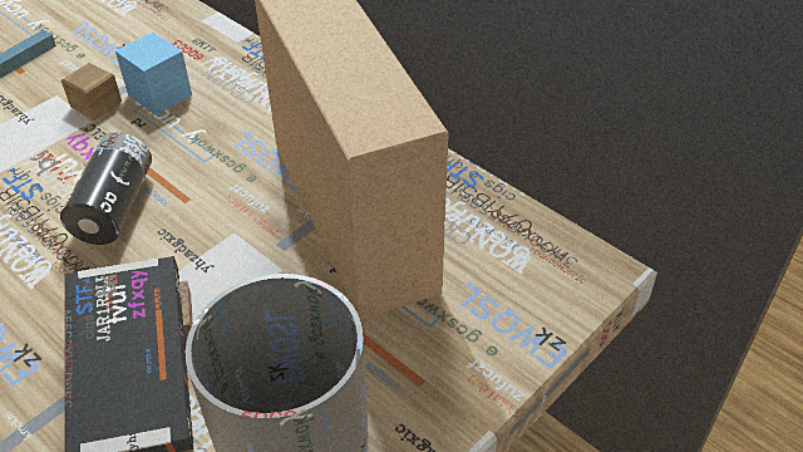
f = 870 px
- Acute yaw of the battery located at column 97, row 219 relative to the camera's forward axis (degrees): 7
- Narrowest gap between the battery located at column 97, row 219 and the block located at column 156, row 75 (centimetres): 5.6
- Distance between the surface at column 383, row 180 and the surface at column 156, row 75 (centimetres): 23.8
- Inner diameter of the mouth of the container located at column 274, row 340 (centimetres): 6.3
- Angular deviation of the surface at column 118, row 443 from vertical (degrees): 80
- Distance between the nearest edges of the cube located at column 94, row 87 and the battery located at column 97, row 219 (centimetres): 5.2
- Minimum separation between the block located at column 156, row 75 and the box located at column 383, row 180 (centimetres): 8.2
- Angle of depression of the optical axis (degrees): 46
